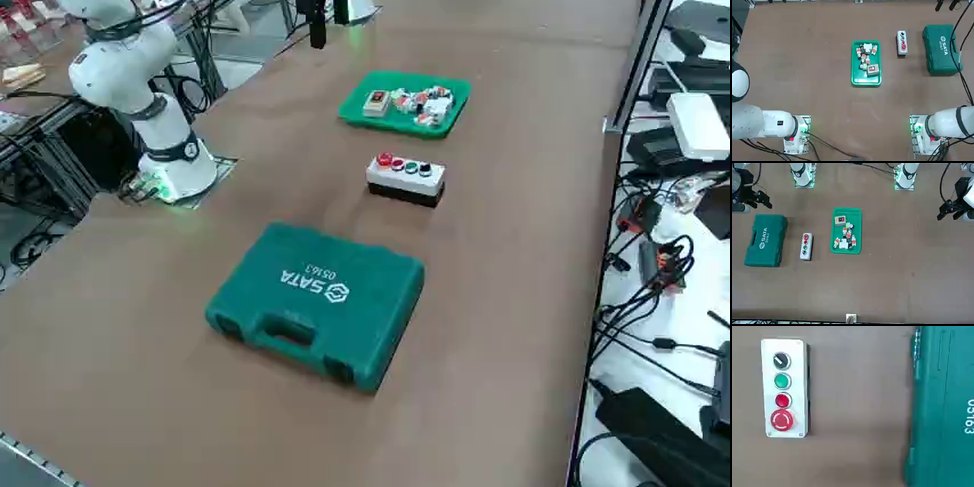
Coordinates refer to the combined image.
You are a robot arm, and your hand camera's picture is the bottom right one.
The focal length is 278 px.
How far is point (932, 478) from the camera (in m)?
0.522
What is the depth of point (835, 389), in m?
0.547
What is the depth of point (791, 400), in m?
0.482
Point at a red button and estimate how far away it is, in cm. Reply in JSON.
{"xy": [781, 420], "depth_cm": 47.9}
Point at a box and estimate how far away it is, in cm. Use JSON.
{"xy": [784, 388], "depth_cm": 47.6}
